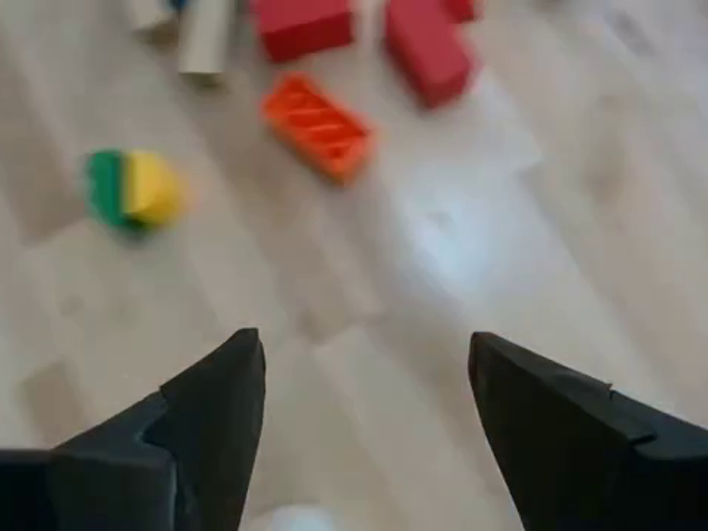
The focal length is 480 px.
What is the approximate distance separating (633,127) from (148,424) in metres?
0.308

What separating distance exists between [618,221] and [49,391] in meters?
0.353

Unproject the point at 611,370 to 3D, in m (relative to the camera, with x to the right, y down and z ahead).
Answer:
(0.138, 0.057, 0.265)

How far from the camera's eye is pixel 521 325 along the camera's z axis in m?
0.272

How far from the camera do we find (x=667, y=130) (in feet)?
0.928

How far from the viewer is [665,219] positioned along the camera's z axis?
0.903 feet

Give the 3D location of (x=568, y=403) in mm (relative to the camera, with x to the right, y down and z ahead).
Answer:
(32, 21, 73)

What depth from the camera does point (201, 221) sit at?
0.296 m

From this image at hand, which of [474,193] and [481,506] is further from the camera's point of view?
[474,193]

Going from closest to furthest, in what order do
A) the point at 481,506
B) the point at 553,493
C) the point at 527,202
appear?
the point at 553,493 < the point at 481,506 < the point at 527,202

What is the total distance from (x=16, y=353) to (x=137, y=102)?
180 millimetres

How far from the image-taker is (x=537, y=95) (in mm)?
292

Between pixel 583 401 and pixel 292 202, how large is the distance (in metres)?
0.239

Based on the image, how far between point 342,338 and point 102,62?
0.816 feet

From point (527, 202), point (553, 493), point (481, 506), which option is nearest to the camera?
point (553, 493)

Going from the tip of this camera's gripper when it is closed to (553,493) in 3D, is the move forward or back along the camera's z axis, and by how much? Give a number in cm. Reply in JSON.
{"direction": "back", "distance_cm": 3.3}

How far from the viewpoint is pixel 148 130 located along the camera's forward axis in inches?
12.13

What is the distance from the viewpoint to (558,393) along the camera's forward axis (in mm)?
76

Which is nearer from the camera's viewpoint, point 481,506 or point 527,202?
point 481,506

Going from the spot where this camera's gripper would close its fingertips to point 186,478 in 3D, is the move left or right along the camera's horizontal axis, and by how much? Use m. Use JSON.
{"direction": "left", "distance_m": 0.026}

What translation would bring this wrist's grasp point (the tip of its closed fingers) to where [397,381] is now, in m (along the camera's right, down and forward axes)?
(0.019, 0.046, 0.163)

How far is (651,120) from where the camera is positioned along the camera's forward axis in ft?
0.933

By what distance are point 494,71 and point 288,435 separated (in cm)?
24.9

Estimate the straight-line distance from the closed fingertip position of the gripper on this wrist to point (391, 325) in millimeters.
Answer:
169

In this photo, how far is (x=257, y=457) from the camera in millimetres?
271

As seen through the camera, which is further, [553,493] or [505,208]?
[505,208]

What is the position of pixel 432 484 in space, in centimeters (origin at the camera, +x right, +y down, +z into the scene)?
(4.3, 11.9, 26.2)
